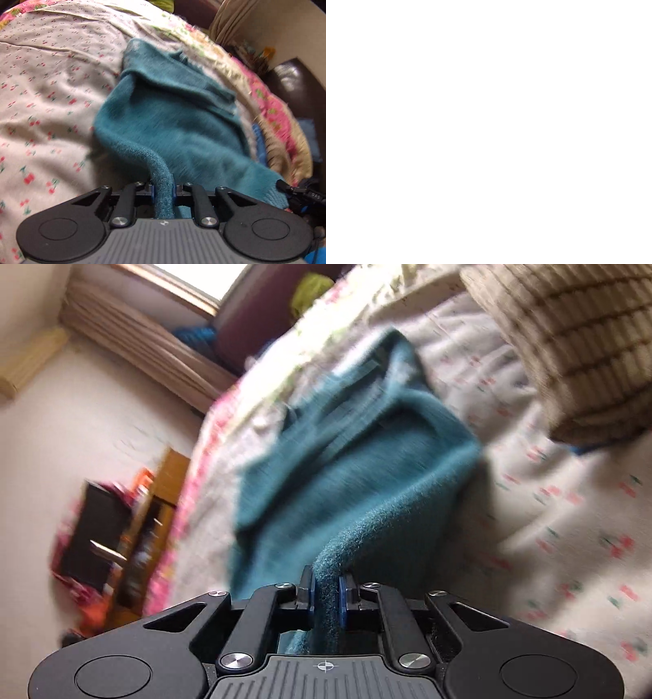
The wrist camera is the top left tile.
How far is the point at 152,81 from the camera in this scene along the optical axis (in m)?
0.293

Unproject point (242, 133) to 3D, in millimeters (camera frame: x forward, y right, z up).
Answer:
(422, 239, 23)

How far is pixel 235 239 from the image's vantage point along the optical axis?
1.80 inches

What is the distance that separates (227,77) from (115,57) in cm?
50.5

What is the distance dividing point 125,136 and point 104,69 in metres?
0.161

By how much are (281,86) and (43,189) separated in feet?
5.563

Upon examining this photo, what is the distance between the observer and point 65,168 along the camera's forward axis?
0.448 ft

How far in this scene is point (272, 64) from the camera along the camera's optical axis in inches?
52.51

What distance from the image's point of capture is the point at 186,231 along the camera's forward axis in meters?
0.054

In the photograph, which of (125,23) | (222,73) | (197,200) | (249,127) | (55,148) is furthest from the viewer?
(222,73)

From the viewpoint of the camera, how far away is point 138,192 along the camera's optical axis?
102 mm

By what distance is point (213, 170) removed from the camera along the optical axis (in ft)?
0.842

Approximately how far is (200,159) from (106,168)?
163 millimetres

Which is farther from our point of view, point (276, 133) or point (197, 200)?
point (276, 133)

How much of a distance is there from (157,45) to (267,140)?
0.500 meters

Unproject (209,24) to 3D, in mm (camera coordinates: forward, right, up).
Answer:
(1563, 617, 1601)

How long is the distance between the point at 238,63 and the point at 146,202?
4.345 feet

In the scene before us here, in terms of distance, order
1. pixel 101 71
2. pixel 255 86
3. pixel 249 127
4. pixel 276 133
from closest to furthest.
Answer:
pixel 101 71 < pixel 249 127 < pixel 276 133 < pixel 255 86

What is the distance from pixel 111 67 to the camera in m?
0.282

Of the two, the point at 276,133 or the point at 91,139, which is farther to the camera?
the point at 276,133

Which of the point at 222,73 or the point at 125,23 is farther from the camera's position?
the point at 222,73

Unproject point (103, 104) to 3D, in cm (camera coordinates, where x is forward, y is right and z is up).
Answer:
(22.2, -9.6, 5.8)

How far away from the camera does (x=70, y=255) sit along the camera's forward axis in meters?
0.034
